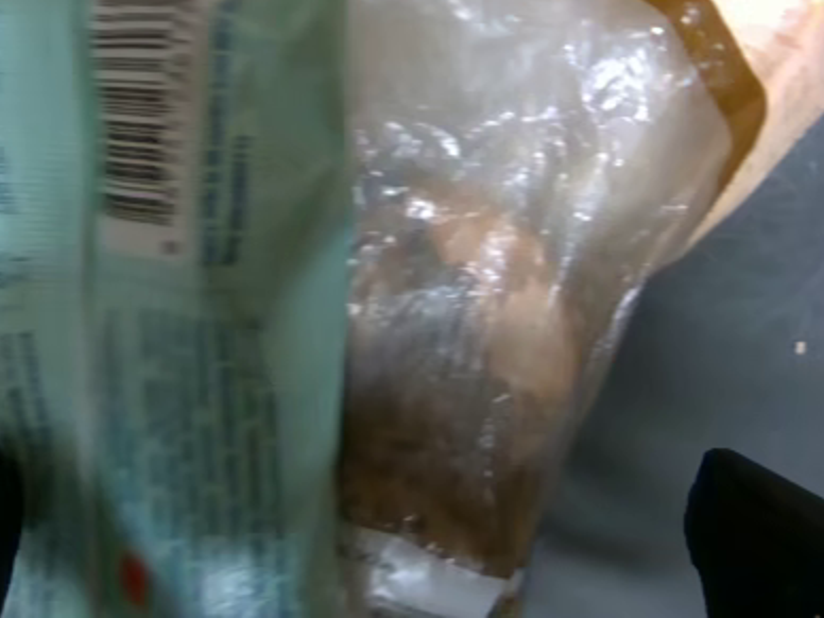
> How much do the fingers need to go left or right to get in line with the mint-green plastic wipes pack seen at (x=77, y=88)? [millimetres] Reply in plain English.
The left/right displacement of the mint-green plastic wipes pack seen at (x=77, y=88) relative to the tool tip is 29mm left.
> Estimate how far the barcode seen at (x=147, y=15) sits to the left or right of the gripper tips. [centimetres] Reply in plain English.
For the fingers to line up with the barcode seen at (x=147, y=15), the hand should shift 2.0cm left.
